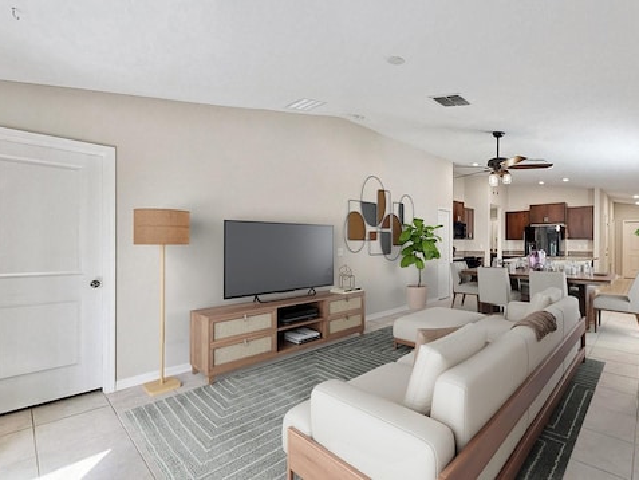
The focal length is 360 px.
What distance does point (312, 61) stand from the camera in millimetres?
2776

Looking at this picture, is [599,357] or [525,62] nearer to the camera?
[525,62]

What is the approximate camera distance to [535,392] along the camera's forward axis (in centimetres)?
199

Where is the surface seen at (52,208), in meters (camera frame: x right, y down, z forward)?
(-2.11, -0.25, 3.07)

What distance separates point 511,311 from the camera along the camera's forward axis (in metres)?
3.67

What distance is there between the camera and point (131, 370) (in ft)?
11.1

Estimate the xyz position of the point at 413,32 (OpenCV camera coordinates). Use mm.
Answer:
(609, -1326, 2252)

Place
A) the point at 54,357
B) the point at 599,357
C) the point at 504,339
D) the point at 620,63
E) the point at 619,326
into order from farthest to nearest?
1. the point at 619,326
2. the point at 599,357
3. the point at 54,357
4. the point at 620,63
5. the point at 504,339

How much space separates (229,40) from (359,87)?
136 cm

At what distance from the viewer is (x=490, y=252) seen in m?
9.64

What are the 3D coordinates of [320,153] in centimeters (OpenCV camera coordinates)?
(4, -119, 494)

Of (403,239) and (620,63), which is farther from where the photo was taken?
(403,239)

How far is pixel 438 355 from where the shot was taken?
62.5 inches

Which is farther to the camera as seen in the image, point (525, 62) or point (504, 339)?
point (525, 62)

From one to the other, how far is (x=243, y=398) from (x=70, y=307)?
1612 mm

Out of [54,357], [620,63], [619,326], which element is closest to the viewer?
[620,63]

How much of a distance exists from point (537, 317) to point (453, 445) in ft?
4.68

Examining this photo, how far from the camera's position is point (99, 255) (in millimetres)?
3252

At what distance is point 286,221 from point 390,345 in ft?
6.48

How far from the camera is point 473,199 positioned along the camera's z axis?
940 cm

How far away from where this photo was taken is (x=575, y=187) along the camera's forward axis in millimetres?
8625

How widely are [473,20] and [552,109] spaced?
75.1 inches

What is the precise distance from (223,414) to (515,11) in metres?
3.26
